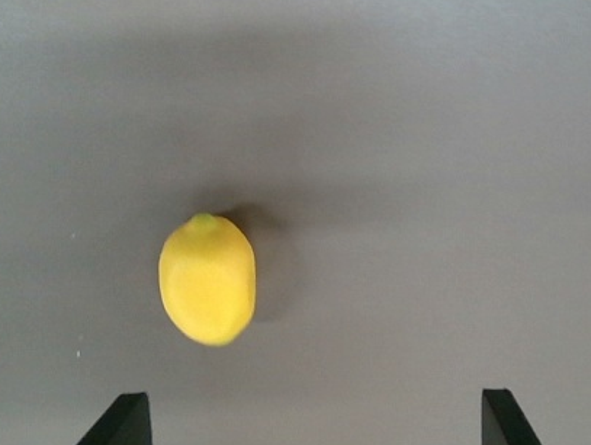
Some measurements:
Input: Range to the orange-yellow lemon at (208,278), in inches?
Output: 14 inches
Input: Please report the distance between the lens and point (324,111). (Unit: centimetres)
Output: 36 centimetres
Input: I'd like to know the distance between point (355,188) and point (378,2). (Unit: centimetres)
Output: 12 centimetres
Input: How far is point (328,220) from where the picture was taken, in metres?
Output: 0.39 metres
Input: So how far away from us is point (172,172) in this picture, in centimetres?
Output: 39 centimetres
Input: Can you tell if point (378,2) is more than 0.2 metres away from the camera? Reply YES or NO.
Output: YES
